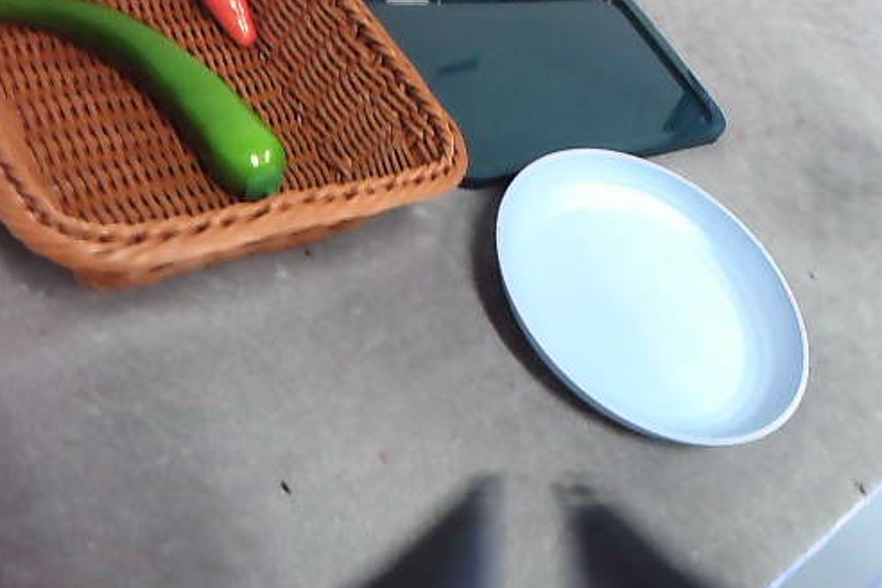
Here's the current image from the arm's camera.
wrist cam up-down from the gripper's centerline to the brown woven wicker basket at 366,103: 3.9 cm up.
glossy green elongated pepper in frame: Yes.
